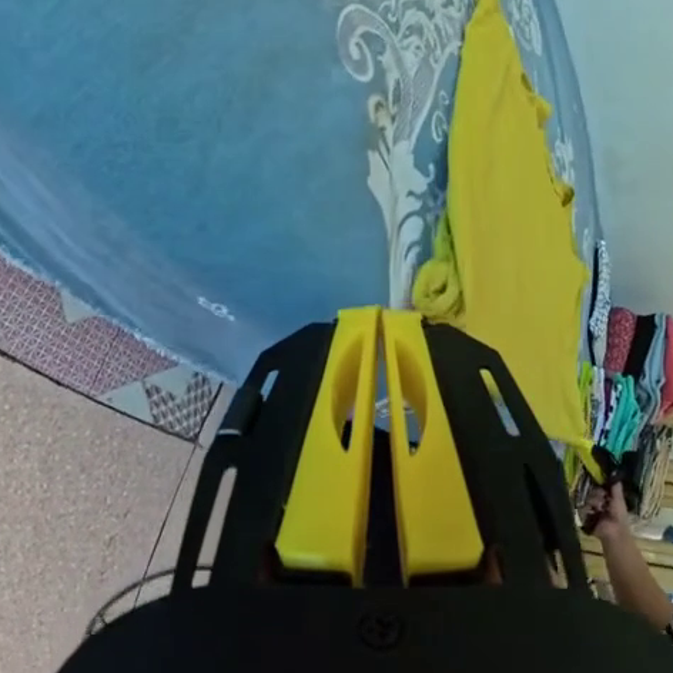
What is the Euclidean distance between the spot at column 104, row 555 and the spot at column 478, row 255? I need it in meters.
0.75 m

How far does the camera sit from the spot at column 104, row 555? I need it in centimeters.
58 cm

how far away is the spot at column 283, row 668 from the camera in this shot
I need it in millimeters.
44 mm

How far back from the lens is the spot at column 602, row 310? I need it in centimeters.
101 cm

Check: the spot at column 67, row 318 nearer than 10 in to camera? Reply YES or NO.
NO

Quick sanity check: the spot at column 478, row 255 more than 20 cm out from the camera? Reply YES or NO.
YES

